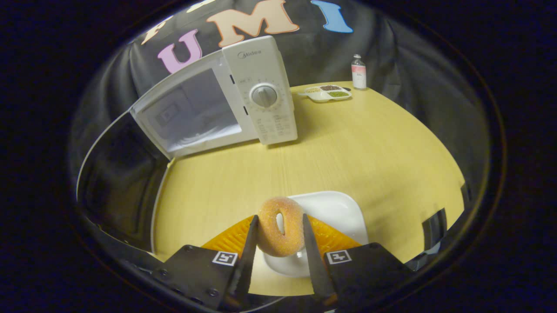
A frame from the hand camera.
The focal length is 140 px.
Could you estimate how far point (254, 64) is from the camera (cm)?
16.6 centimeters.
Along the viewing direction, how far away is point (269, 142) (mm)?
The camera is 301 millimeters from point (269, 142).
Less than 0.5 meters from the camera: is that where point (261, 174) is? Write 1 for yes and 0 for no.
1
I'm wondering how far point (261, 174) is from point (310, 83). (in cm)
Around 57.9 centimeters, point to point.
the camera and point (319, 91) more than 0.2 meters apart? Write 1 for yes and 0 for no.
1
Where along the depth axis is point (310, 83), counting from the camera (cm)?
About 57.7 centimeters.
